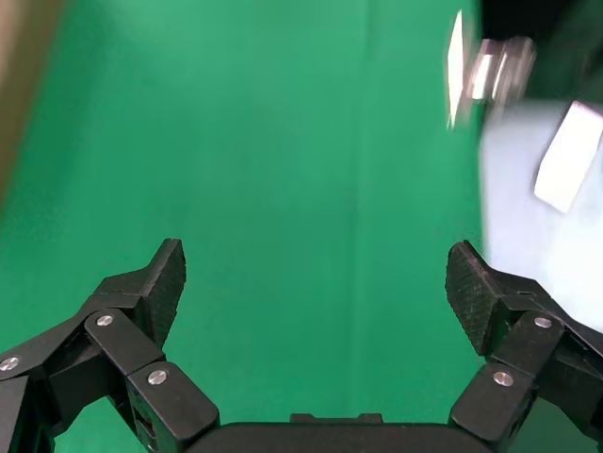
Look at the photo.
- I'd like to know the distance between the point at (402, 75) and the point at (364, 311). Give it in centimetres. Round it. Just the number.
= 20
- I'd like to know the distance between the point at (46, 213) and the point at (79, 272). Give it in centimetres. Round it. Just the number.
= 5
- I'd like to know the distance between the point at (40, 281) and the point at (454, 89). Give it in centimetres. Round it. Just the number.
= 36
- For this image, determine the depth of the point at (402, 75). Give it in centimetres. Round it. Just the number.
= 35
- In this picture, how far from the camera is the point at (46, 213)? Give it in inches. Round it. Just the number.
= 12
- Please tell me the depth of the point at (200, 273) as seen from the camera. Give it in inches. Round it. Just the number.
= 12
